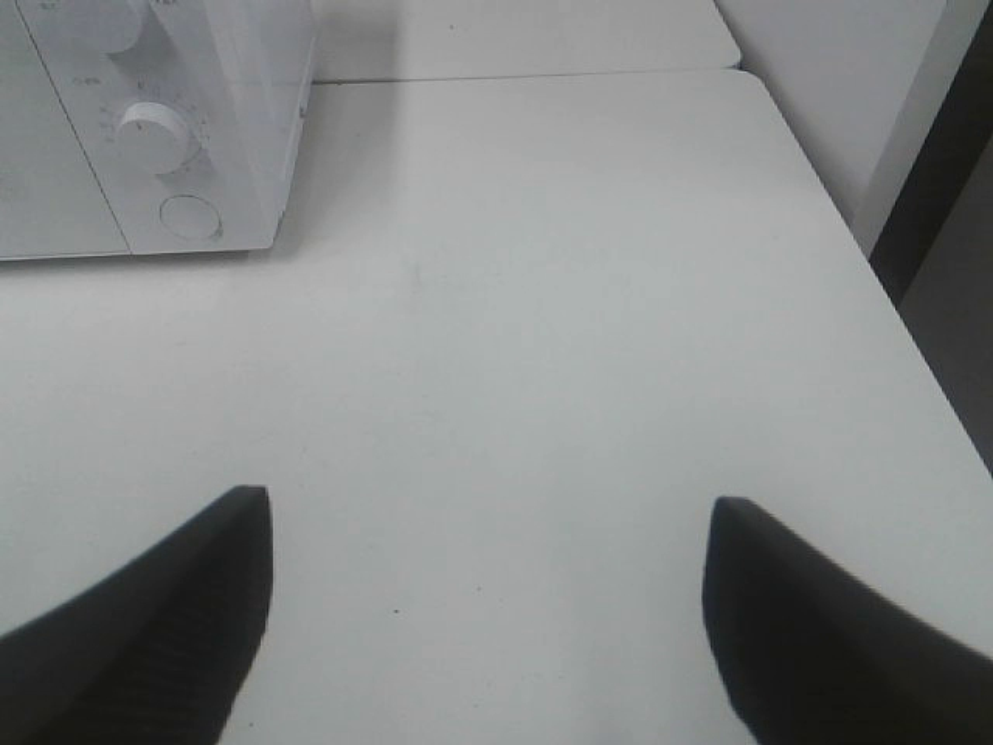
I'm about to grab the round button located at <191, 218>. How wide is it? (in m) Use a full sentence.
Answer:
The estimated width of the round button located at <191, 218> is 0.036 m.
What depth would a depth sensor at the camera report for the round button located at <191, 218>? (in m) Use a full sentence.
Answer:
The distance between the lens and the round button located at <191, 218> is 0.492 m.
